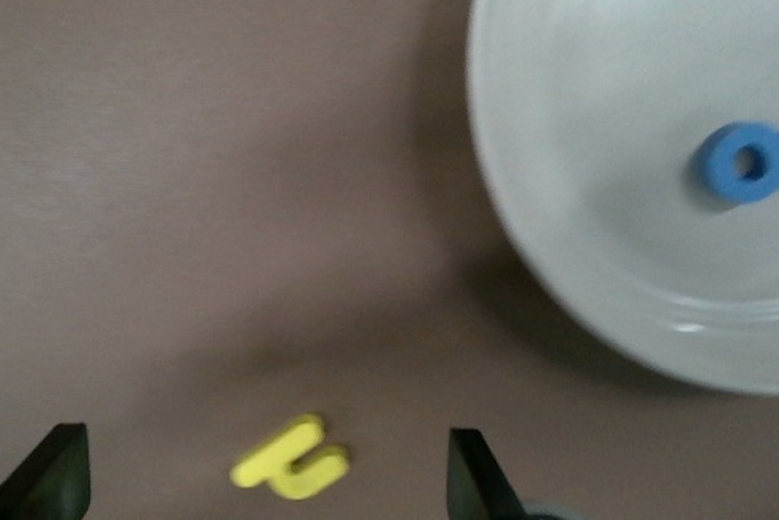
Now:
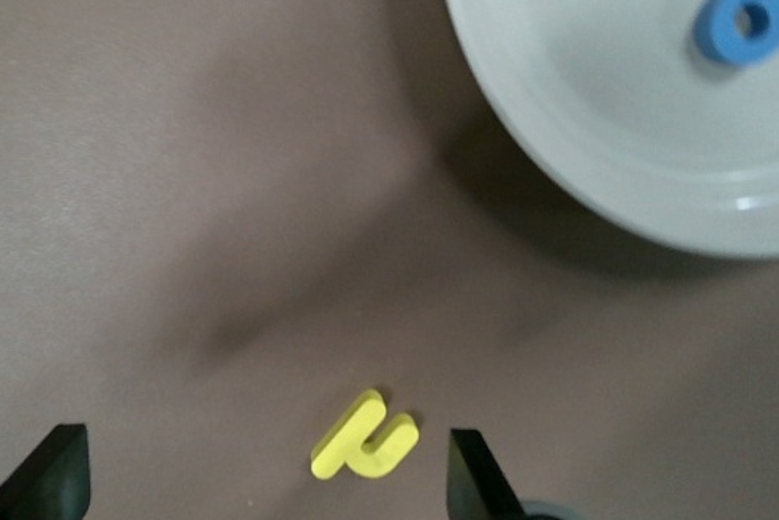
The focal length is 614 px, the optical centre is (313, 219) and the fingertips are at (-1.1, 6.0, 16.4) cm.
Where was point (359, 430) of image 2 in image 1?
[288, 450]
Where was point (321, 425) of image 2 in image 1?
[253, 436]
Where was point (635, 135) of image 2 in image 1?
[620, 244]
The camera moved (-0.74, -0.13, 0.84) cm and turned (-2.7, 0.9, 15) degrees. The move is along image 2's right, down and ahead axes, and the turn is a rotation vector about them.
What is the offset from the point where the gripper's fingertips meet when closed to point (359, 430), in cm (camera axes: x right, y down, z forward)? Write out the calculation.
Same point in image 1: (288, 450)
Lens distortion: small
Without the rotation = (288, 450) rotated by (2.7, -0.9, -15) degrees = (335, 418)
Disparity in x = 335 - 359 = -24 px
Pixels from centre = 335 - 313 = 22 px
Depth = (focal length × move right - pixels from centre × move ahead) / disparity = (614 × (-0.74) - 22 × 0.84) / (-24) = (-454.36 - 18.48) / (-24) = -472.84 / (-24) = 19.7 cm
Right of the camera = (x - centre x) × depth / focal length = (359 - 313) × 19.7 / 614 = 1.5 cm
Down from the camera = (y - centre y) × depth / focal length = (430 - 219) × 19.7 / 614 = 6.8 cm
Offset = (right, down, depth) - fingertips = (1.5, 6.8, 19.7) - (-1.1, 6.0, 16.4) = (2.6, 0.8, 3.3) cm
Between the fingers? no
